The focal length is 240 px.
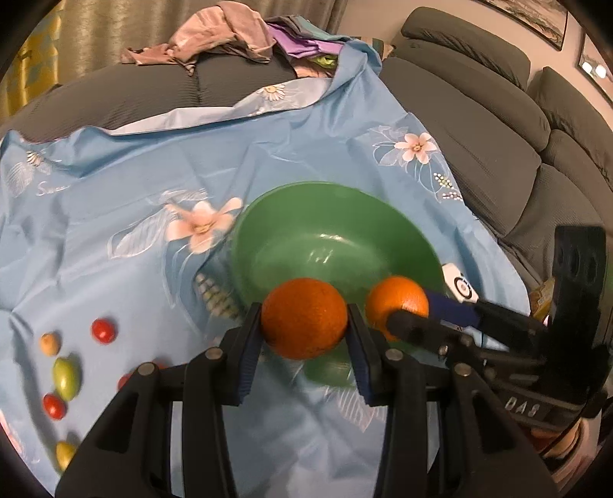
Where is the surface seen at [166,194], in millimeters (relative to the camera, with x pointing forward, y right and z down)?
(300, -211, -83)

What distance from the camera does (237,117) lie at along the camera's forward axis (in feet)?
1.475

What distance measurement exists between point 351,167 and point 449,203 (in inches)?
9.59

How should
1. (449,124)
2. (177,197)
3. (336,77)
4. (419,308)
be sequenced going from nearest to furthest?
(419,308), (177,197), (336,77), (449,124)

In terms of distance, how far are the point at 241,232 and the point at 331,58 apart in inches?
22.82

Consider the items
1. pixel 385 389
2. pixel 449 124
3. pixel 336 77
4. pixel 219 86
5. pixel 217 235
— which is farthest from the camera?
pixel 449 124

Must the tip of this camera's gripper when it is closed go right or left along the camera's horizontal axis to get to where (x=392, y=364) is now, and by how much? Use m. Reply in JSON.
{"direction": "right", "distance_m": 0.030}

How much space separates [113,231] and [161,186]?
113 millimetres

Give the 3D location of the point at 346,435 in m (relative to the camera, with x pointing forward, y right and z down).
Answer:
(0.161, 0.036, 0.166)

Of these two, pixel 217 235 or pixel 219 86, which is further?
pixel 219 86

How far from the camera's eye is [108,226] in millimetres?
235

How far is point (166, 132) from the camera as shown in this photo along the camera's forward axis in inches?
15.22

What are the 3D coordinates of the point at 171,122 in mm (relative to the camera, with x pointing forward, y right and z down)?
(380, -286, -269)

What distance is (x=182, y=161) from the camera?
35.5 cm

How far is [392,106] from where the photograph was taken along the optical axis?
22.18 inches

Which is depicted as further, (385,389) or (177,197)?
(177,197)

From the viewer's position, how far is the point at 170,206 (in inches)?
9.79

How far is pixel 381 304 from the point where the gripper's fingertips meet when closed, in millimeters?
46

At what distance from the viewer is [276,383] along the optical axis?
16.2 cm

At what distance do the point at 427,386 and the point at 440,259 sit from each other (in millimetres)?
353

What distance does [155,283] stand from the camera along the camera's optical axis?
21.6 centimetres

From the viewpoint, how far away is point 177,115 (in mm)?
382

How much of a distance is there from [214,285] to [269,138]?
32.8cm

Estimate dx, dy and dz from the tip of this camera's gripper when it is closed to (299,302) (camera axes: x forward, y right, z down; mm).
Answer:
(-35, -3, -13)

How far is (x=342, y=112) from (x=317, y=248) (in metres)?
0.466

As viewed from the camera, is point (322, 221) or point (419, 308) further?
point (322, 221)

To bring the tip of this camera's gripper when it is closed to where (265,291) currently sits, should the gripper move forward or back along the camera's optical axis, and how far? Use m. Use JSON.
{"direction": "forward", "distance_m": 0.104}
